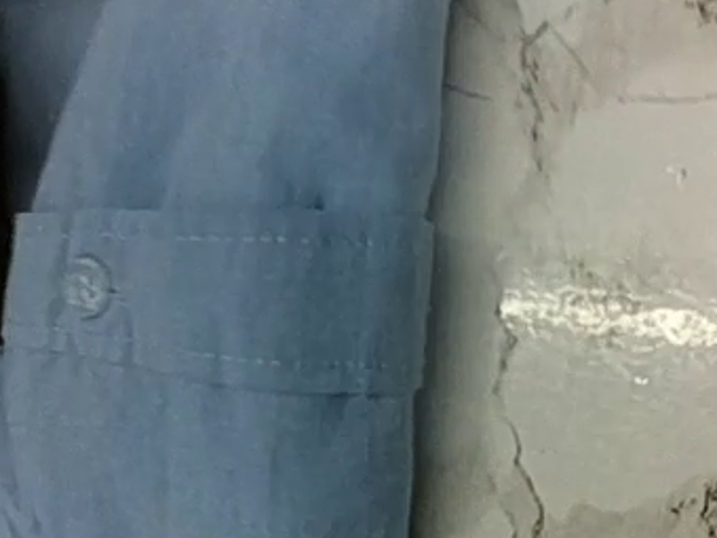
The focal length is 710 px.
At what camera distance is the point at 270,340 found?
0.120 meters

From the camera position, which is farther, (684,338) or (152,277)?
(152,277)

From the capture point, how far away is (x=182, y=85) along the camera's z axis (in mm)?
138

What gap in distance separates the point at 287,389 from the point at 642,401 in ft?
0.196

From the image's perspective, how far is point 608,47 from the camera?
12.1cm

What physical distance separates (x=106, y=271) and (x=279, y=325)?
44 mm

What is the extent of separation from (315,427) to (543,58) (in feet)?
0.260

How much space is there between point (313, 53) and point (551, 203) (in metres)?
0.050

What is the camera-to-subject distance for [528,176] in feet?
0.415

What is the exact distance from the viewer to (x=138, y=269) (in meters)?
0.136

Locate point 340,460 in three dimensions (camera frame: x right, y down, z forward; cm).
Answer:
(-0.3, 3.2, 11.7)

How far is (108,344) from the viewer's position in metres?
0.139

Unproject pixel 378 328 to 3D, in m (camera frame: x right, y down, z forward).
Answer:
(0.003, 0.010, 0.117)

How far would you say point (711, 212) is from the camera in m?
0.107

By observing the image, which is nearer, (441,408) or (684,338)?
(684,338)

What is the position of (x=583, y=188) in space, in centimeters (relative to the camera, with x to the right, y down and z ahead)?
(3.9, -1.4, 12.0)

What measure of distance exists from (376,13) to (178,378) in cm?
7.5

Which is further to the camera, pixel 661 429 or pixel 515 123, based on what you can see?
pixel 515 123

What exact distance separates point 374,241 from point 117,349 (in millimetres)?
59

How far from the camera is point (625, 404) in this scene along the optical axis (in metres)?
0.111

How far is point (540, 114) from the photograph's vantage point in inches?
4.99
